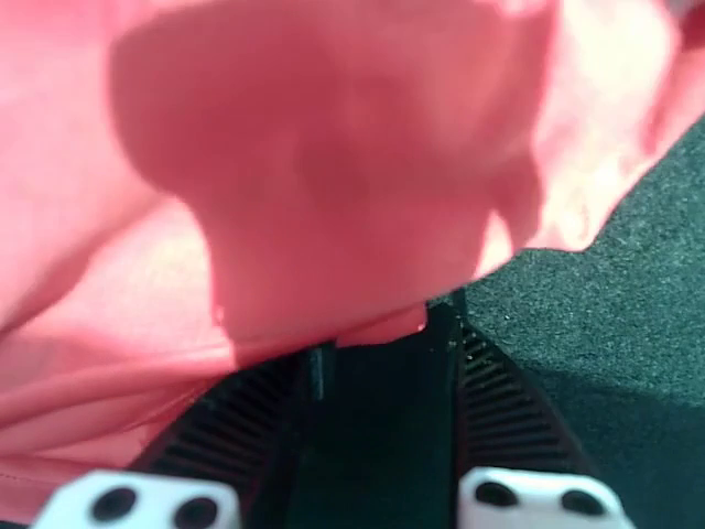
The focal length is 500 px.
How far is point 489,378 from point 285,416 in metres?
0.04

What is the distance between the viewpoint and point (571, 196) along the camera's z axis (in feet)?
0.37

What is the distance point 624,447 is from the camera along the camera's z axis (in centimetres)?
16.7

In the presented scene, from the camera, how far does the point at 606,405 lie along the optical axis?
0.16 metres

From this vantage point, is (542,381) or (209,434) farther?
(542,381)

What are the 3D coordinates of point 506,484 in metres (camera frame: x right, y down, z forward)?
(0.022, 0.034, 0.076)

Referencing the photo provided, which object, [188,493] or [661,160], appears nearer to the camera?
[188,493]

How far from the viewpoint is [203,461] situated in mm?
86

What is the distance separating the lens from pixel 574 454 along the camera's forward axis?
0.277 feet

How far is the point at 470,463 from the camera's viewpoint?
84 mm

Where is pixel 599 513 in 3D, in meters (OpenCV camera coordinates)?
(0.035, 0.036, 0.073)

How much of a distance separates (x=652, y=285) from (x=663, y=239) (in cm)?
1.4

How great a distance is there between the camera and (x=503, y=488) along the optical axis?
77mm

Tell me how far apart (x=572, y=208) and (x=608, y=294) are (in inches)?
1.45

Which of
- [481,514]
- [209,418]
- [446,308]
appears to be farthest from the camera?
[446,308]

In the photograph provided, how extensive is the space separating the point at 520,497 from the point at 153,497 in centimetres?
5.4

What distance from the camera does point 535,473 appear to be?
79 mm

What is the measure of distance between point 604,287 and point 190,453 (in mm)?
112

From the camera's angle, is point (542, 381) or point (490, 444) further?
point (542, 381)

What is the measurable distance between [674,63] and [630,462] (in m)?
0.13

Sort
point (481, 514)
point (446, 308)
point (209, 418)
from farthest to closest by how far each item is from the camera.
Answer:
point (446, 308) > point (209, 418) > point (481, 514)

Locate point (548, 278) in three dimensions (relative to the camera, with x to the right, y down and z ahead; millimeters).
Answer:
(50, 4, 136)

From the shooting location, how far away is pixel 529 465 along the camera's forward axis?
8.3 centimetres
